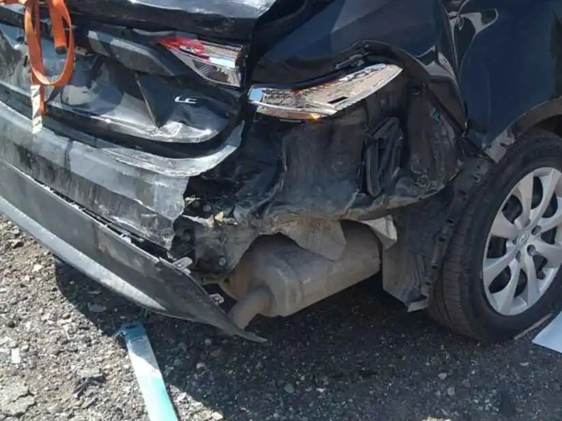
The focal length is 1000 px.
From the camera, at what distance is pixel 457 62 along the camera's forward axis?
2.89 metres

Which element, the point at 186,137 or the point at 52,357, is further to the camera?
the point at 52,357

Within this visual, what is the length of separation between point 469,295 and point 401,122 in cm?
68

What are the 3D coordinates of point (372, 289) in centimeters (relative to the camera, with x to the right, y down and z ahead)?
(31, 27, 343)

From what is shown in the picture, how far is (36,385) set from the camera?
3271 millimetres

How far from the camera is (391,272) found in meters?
3.15

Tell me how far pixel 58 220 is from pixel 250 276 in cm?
65

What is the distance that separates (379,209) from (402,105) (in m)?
0.31

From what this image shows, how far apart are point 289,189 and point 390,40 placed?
500mm

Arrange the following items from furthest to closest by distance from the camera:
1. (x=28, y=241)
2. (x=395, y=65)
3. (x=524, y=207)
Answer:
1. (x=28, y=241)
2. (x=524, y=207)
3. (x=395, y=65)

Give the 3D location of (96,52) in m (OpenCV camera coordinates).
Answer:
(-0.54, -0.47, 2.99)

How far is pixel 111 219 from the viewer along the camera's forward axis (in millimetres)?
2969

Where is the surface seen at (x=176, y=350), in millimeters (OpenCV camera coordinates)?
(-338, 457, 3423)

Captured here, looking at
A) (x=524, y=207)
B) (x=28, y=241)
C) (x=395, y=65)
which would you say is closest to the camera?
(x=395, y=65)

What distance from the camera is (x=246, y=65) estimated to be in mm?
2681

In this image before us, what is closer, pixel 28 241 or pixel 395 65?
pixel 395 65

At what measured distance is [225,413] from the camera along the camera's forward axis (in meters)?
3.13

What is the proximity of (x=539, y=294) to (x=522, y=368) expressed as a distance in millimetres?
291

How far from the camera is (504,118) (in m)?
3.00

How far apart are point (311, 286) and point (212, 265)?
0.32 metres

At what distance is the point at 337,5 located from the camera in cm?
277

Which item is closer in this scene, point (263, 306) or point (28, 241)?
point (263, 306)

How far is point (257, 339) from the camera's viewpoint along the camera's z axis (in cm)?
295
